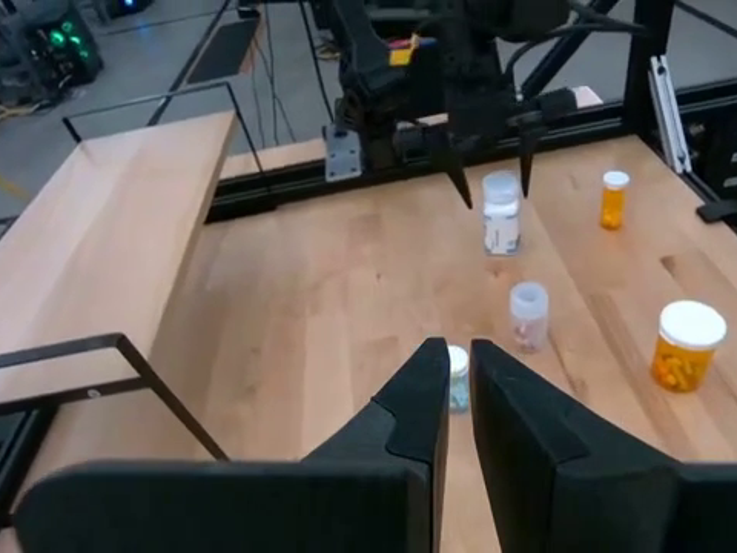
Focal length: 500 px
What's the z-distance of the surface at 252,234 from the camera, in cm? Leave out the unit.
67.6
Estimate how far from the lens the surface at 71,60 is. Report lengths in cm. Leave out the unit.
413.1
Using depth, how far is the surface at 723,175 from the surface at 462,28, in cm? Leave out the unit.
53.0
need distance the surface at 60,241 to the surface at 112,507
Report lengths in cm. Leave out the unit.
49.5
From where this photo was taken, how far away is the surface at 60,241, in cm? Leave out the unit.
46.0
The surface at 251,105 vs the surface at 112,507, which is nearer the lens?
surface at 112,507
What's the distance to the surface at 462,28 from the camera position, in cm? Leave out the unit.
43.8
Give me the range from the camera to the surface at 723,175. Report lengths in cm. Leave out the unit.
70.5
